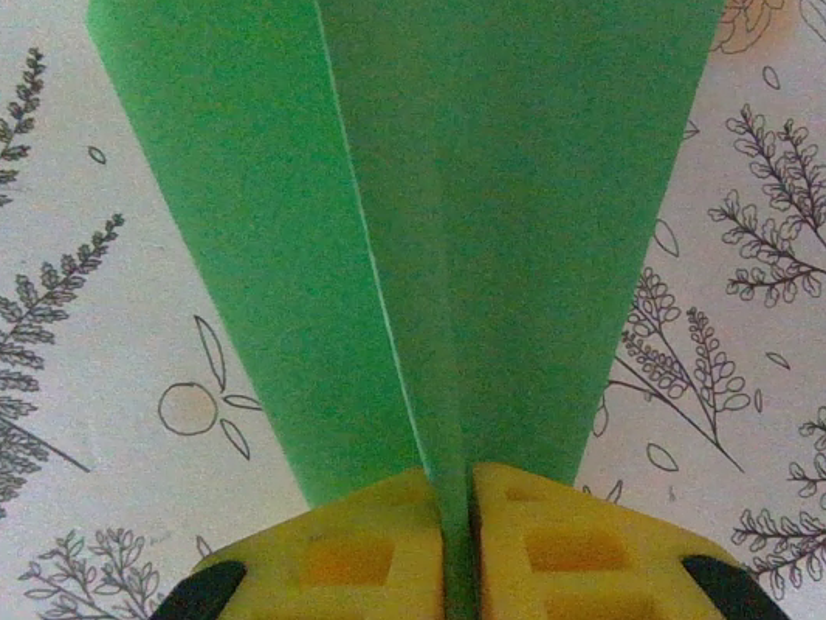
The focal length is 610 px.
Forward gap along the gripper's axis between gripper tips and the paper plane seen at <464, 171>?
2.4 cm

Find the gripper displacement, left-right and up-down in the camera view, that aligns it with the paper plane seen at <464, 171>.
A: 0.1 cm to the right, 4.4 cm up B: 0.1 cm to the right, 4.4 cm down
A

